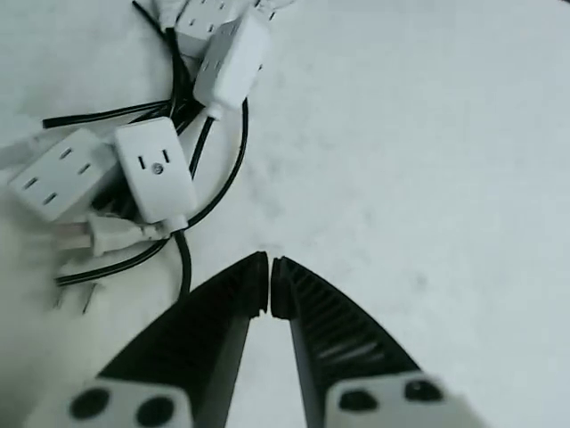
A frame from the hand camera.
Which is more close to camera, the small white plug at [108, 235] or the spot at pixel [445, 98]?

the small white plug at [108, 235]

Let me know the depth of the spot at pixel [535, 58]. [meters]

0.331 m

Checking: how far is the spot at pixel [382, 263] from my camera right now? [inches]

9.5 in

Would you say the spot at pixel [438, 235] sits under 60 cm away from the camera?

yep

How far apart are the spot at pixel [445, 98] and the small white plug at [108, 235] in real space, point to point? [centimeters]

24.5 cm

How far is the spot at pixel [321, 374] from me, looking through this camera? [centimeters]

8.1 cm

